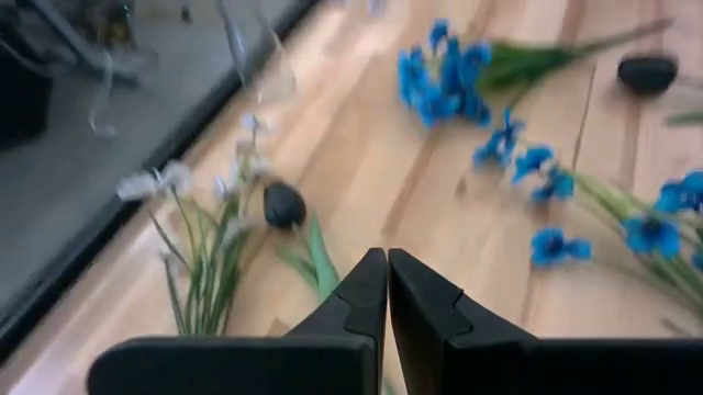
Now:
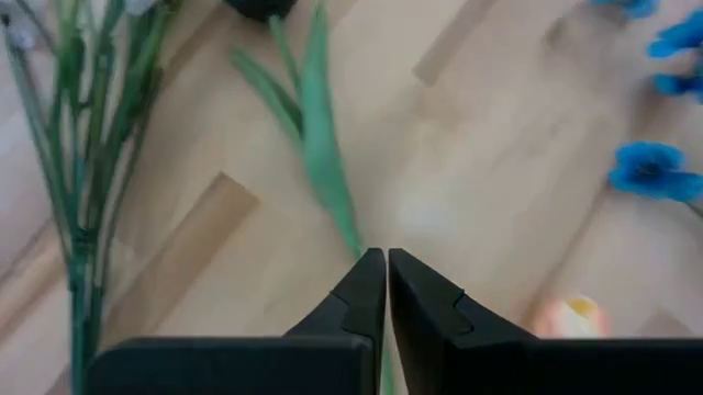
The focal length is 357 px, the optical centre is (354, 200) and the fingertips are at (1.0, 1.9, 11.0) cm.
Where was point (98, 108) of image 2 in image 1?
[209, 294]
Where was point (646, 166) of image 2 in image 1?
[551, 243]
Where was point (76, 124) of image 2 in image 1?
[198, 305]
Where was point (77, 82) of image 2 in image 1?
[199, 283]
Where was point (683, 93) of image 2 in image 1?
[550, 196]
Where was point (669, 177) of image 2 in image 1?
[565, 246]
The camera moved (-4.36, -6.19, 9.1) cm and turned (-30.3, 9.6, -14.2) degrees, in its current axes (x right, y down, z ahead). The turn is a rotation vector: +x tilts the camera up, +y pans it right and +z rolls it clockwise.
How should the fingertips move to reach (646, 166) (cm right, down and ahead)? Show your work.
Same point in image 1: (551, 243)
Lens distortion: small
Without the rotation = (551, 243) rotated by (30.3, -9.6, 14.2) degrees = (493, 92)
Disparity in x = 493 − 646 = -153 px
Pixels from centre = 493 − 354 = 139 px
Depth = (focal length × move right − pixels from centre × move ahead) / disparity = (357 × (-4.36) − 139 × 9.1) / (-153) = (-1556.52 − 1264.9) / (-153) = -2821.42 / (-153) = 18.4 cm
Right of the camera ≈ 15.3 cm
Down from the camera ≈ -1.8 cm
Offset = (right, down, depth) − fingertips = (15.3, -1.8, 18.4) − (1.0, 1.9, 11.0) = (14.3, -3.7, 7.4) cm
Between the fingers? no
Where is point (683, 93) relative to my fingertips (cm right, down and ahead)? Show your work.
Same point in image 1: (550, 196)
Lens distortion: small
Without the rotation = (550, 196) rotated by (30.3, -9.6, 14.2) degrees = (514, 44)
Disparity in x = 514 − 683 = -169 px
Pixels from centre = 514 − 354 = 160 px
Depth = (focal length × move right − pixels from centre × move ahead) / disparity = (357 × (-4.36) − 160 × 9.1) / (-169) = (-1556.52 − 1456) / (-169) = -3012.52 / (-169) = 17.8 cm
Right of the camera ≈ 16.6 cm
Down from the camera ≈ -5.4 cm
Offset = (right, down, depth) − fingertips = (16.6, -5.4, 17.8) − (1.0, 1.9, 11.0) = (15.6, -7.3, 6.8) cm
Between the fingers? no
